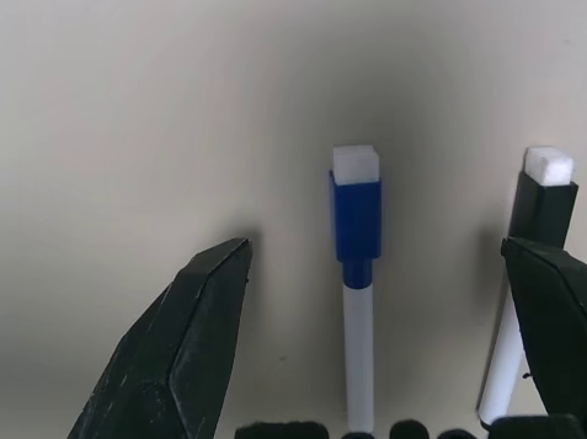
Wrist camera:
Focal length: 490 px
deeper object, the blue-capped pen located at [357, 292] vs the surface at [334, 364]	The surface at [334, 364].
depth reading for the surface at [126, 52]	5 inches.
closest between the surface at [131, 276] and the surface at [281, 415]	The surface at [131, 276].
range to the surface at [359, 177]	5 inches.
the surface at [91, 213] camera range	5 inches.
